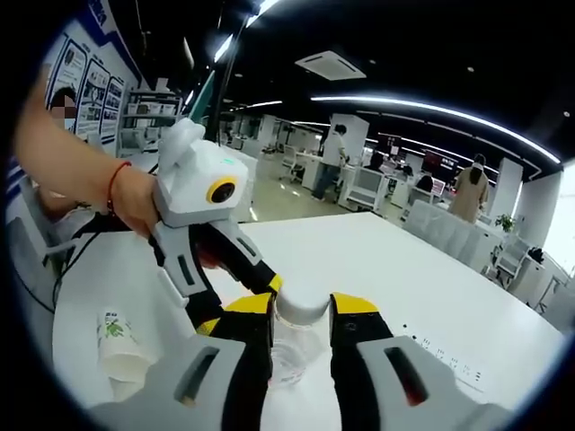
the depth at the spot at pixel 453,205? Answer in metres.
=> Around 1.821 metres.
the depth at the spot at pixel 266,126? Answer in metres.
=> Around 4.854 metres.
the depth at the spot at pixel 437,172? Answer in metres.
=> Around 2.449 metres.
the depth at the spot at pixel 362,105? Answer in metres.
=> Around 4.496 metres.
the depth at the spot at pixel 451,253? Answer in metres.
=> Around 0.685 metres.
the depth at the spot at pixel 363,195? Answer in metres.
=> Around 2.634 metres.
